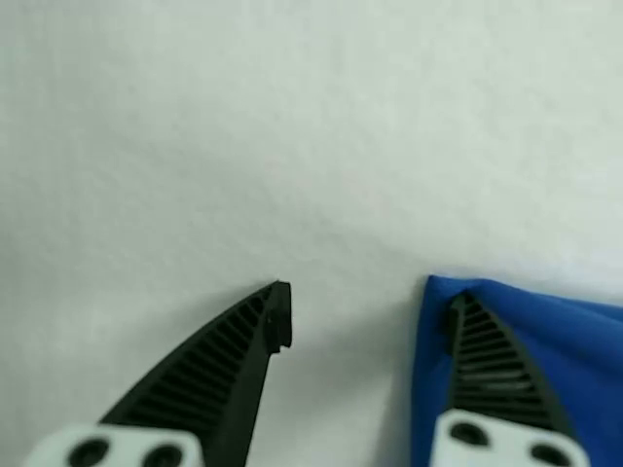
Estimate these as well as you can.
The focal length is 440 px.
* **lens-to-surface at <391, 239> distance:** 134 mm
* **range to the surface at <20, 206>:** 130 mm
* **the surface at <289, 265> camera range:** 135 mm
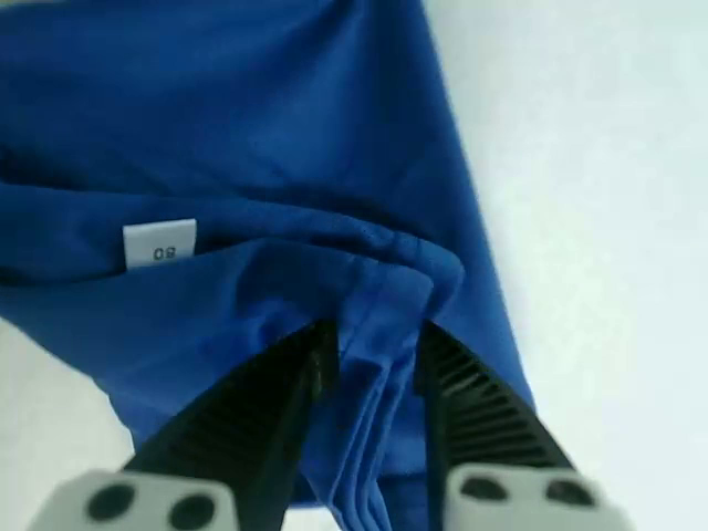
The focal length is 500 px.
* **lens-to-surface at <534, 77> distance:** 147 mm
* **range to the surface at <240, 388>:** 102 mm
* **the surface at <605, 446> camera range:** 186 mm
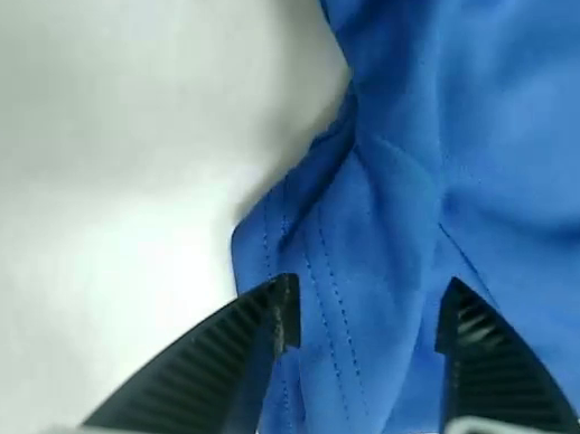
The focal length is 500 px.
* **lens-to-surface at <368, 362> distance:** 149 mm
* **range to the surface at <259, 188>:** 154 mm
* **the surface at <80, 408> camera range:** 173 mm
